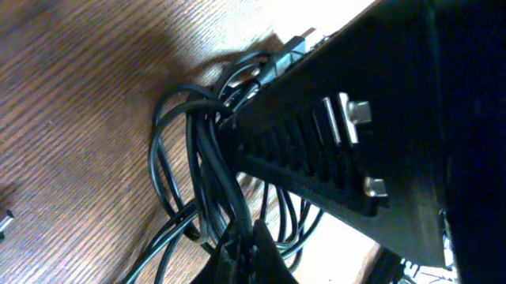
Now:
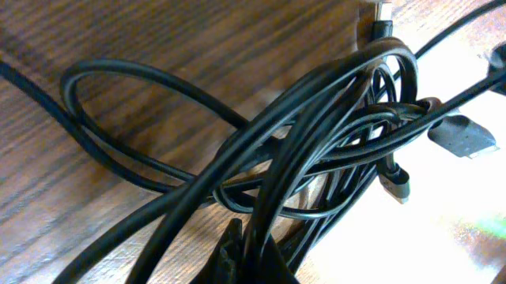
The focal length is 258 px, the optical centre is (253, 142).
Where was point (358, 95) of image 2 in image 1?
moved
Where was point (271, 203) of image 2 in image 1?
moved
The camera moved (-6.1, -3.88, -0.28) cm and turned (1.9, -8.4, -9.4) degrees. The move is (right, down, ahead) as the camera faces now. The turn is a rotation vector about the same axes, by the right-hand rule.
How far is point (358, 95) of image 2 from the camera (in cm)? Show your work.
Match in image 1: it moved, so can't triangulate
Estimated depth ~ 7.9 cm
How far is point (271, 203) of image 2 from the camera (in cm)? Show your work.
Match in image 1: it moved, so can't triangulate
Estimated depth ~ 7.4 cm
